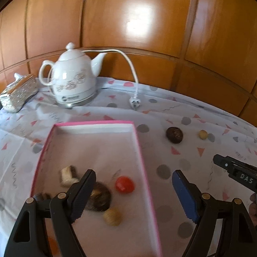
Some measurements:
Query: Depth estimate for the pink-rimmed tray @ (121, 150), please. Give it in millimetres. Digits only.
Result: 239
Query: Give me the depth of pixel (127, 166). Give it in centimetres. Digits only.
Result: 21.3
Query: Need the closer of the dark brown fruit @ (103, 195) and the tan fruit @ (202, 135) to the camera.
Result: dark brown fruit
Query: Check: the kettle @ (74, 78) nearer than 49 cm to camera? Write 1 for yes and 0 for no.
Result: 1
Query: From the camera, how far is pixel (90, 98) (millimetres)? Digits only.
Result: 374
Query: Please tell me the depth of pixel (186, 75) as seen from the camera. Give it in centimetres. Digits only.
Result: 38.6
